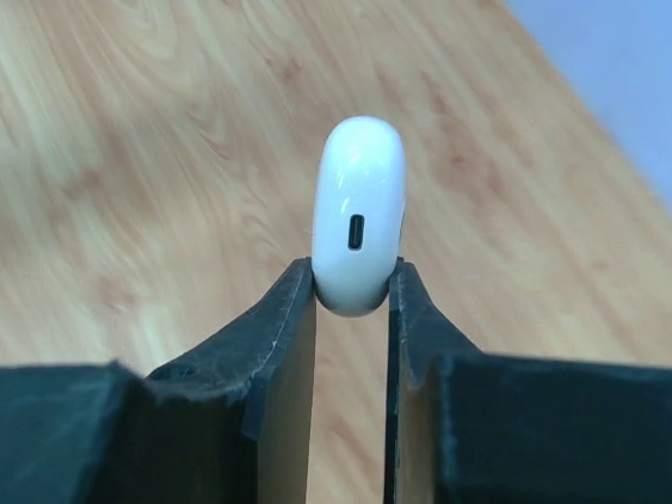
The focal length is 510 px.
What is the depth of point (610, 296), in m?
0.407
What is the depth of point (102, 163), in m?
0.370
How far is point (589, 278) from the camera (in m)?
0.409
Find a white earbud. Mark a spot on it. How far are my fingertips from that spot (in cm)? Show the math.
Where the fingertips would meet: pixel (345, 276), depth ≈ 14.9 cm
White earbud: pixel (362, 170), depth ≈ 12.2 cm
Ahead = object depth - fingertip depth = 12.2 - 14.9 = -2.7 cm
Right of the fingertips ≈ 0.5 cm
Down from the fingertips ≈ -2.9 cm
Straight-line distance = √(ahead² + right² + down²) = √((-2.7)² + 0.5² + (-2.9)²) = 4.0 cm
